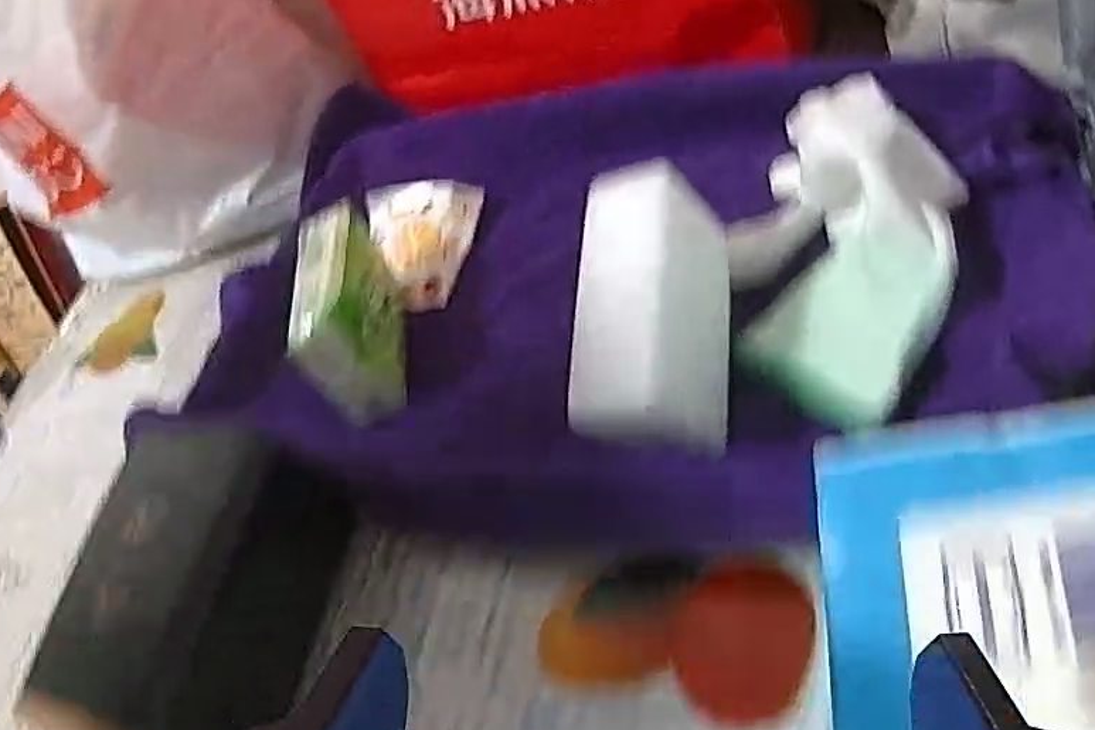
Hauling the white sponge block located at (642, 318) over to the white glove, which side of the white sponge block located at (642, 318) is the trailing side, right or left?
Left.
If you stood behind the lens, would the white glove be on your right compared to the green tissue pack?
Yes.
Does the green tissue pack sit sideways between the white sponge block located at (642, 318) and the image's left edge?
Yes.
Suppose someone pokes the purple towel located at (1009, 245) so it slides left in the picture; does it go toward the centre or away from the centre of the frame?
Toward the centre.
